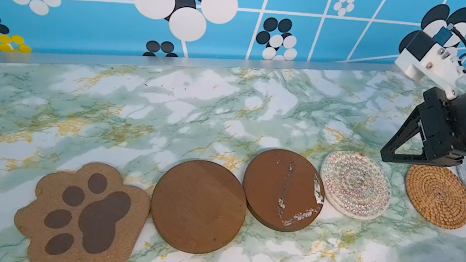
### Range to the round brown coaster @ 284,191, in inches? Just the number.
16.6

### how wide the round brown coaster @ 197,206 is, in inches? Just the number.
4.2

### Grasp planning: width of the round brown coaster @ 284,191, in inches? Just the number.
4.2

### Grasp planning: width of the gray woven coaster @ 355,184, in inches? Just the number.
4.2

